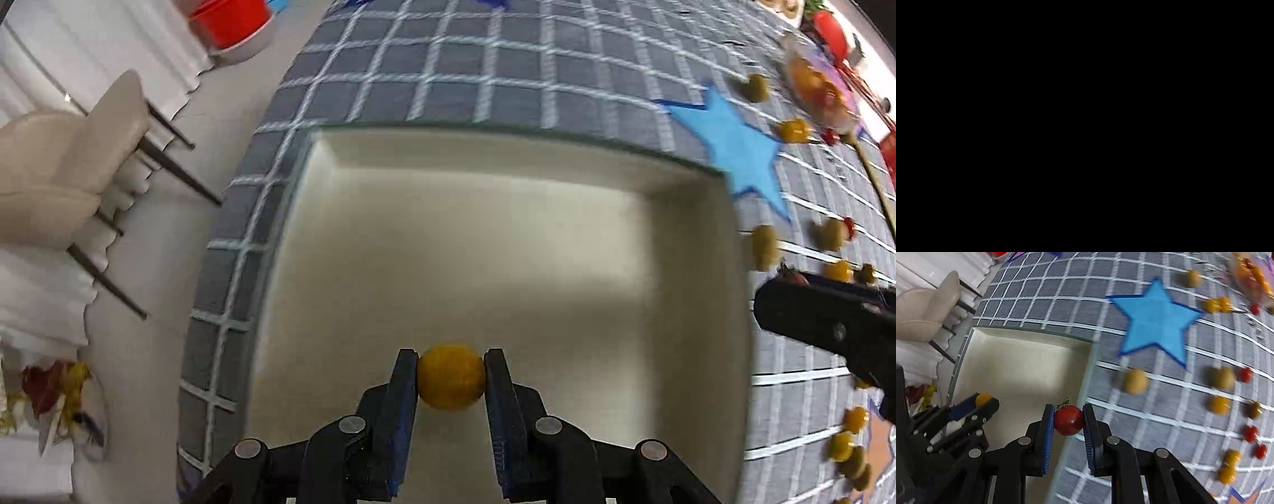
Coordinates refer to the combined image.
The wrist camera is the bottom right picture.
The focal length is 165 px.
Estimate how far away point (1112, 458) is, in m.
0.067
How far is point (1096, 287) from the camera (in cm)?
21.1
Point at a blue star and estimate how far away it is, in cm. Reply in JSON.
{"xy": [1155, 321], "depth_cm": 17.2}
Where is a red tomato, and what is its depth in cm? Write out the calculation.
Pixel: (1068, 420)
Edge pixels: (1057, 431), (1078, 407)
Size in pixels = sqrt((1078 - 1057)^2 + (431 - 407)^2) = 32 px
Actual size: about 2.2 cm
Distance from the camera = focal length * actual size / size in pixels = 165 * 2.2 / 32 = 11.3 cm
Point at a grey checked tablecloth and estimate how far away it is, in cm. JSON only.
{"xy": [1098, 265], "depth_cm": 22.0}
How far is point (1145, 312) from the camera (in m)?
0.179
